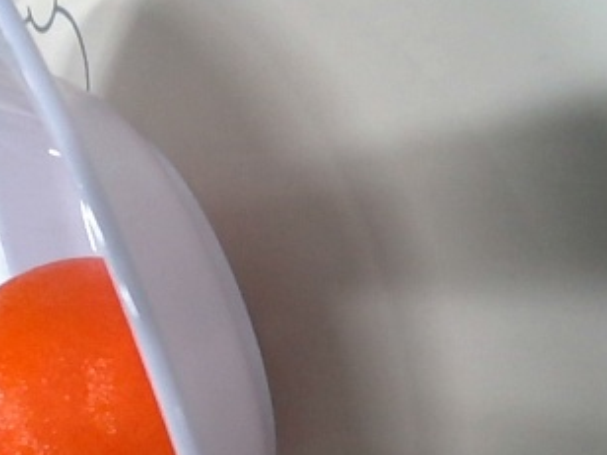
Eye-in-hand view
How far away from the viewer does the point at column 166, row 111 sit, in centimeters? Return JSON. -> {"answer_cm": 22.9}
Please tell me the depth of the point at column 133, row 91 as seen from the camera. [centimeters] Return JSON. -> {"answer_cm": 24.4}
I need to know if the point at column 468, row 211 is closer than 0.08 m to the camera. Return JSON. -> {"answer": false}
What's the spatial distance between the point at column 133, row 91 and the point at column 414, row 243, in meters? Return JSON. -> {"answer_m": 0.124}
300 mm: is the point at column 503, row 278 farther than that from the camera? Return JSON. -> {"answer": false}
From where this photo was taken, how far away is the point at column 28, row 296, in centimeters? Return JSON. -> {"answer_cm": 16.7}
